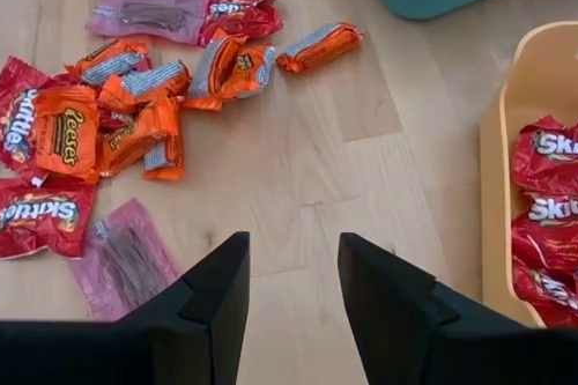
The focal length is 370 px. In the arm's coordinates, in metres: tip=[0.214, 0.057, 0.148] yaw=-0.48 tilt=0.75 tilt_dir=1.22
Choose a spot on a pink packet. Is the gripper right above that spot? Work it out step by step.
Pink packet: pixel (162, 10)
Where the gripper would land: (303, 293)
Gap right in the picture ≈ -0.122 m
Gap up in the picture ≈ 0.254 m
Picture right, in the arm's axes = (cos(yaw), sin(yaw)) = (cos(-0.48), sin(-0.48)) = (0.887, -0.462)
Picture up, in the arm's axes = (-sin(yaw), cos(yaw)) = (0.462, 0.887)
Move = gap right × picture right + gap up × picture up = -0.122 × (0.887, -0.462) + 0.254 × (0.462, 0.887) = (0.009, 0.282) m
Target = tip + move = (0.214, 0.057) + (0.009, 0.282) = (0.223, 0.339) m
Length of the move = √(0.009² + 0.282²) = 0.282 m
Lined up (within 0.02 m)? 0.282 ≥ 0.02, so no
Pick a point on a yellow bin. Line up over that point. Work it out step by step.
Yellow bin: pixel (561, 84)
Where the gripper would land: (303, 293)
Gap right in the picture ≈ 0.188 m
Gap up in the picture ≈ 0.139 m
Picture right, in the arm's axes = (cos(yaw), sin(yaw)) = (cos(-0.48), sin(-0.48)) = (0.887, -0.462)
Picture up, in the arm's axes = (-sin(yaw), cos(yaw)) = (0.462, 0.887)
Move = gap right × picture right + gap up × picture up = 0.188 × (0.887, -0.462) + 0.139 × (0.462, 0.887) = (0.231, 0.036) m
Target = tip + move = (0.214, 0.057) + (0.231, 0.036) = (0.445, 0.093) m
Length of the move = √(0.231² + 0.036²) = 0.234 m
Lined up before the move (within 0.02 m)? 0.234 ≥ 0.02, so no
